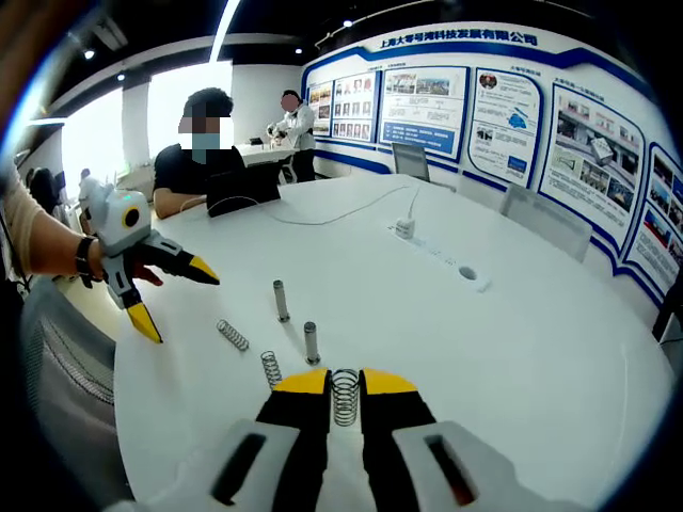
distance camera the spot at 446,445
50 mm
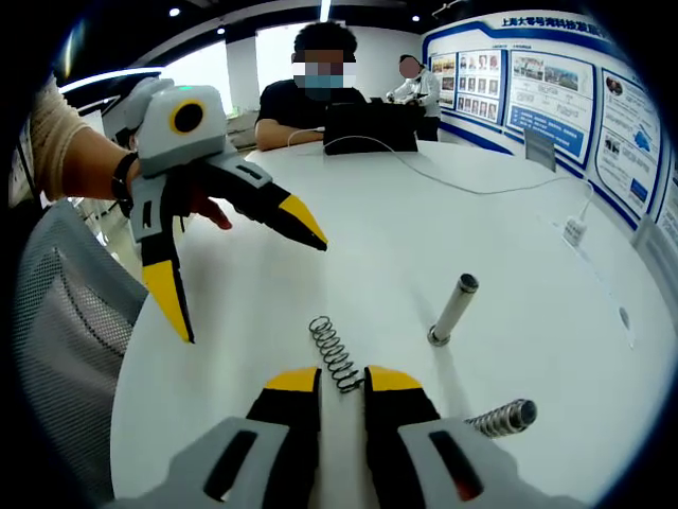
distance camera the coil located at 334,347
139 mm
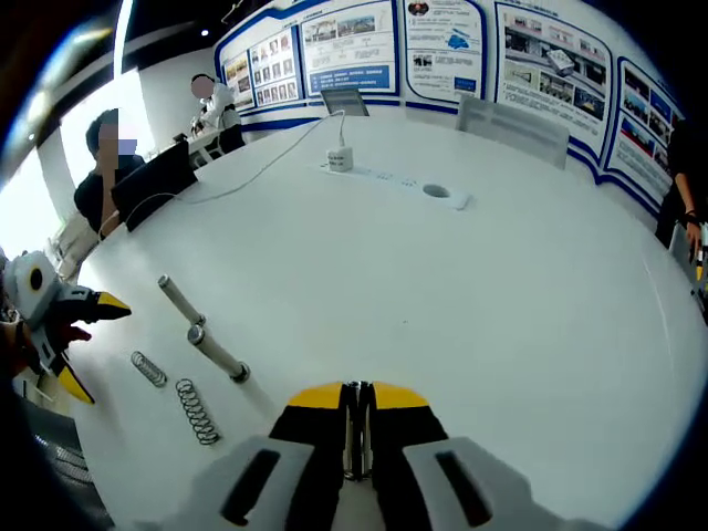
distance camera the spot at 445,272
203 mm
